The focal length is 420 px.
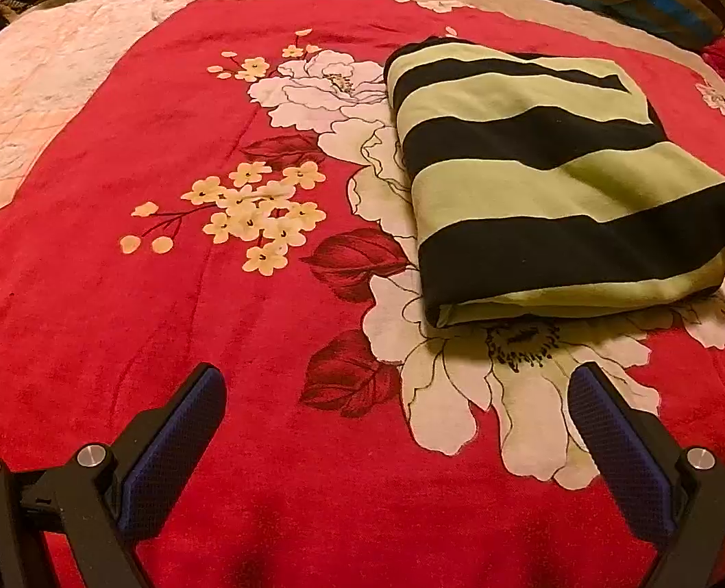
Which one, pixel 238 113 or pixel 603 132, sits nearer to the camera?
pixel 603 132

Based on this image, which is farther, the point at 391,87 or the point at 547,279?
the point at 391,87

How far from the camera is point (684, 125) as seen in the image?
37.1cm

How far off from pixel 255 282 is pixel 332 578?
146 millimetres

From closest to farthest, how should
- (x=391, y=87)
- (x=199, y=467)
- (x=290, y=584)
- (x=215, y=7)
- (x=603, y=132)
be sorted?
1. (x=290, y=584)
2. (x=199, y=467)
3. (x=603, y=132)
4. (x=391, y=87)
5. (x=215, y=7)

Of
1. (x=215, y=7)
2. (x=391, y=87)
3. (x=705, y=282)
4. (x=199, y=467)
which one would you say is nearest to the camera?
(x=199, y=467)

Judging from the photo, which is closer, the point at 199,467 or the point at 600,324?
the point at 199,467

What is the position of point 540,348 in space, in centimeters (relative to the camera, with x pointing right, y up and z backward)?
(8.7, -2.9, -19.5)

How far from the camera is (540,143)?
220mm

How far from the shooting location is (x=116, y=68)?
355 mm

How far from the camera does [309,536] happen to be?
144 mm

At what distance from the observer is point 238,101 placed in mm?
324

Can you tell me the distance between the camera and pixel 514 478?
0.157 metres

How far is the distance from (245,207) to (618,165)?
0.722 ft

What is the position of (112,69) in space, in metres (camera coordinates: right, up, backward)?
(-0.282, 0.235, -0.354)

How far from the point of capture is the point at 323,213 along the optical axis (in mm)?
250

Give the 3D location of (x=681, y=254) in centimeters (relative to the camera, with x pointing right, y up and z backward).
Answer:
(17.2, 1.8, -18.1)

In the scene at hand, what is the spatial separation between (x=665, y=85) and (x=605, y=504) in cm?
58.8

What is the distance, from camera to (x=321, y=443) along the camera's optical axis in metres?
0.167

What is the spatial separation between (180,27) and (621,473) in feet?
1.831

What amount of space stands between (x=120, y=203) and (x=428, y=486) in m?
0.236

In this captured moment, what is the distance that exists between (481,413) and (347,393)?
0.059m

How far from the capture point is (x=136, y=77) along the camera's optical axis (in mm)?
342
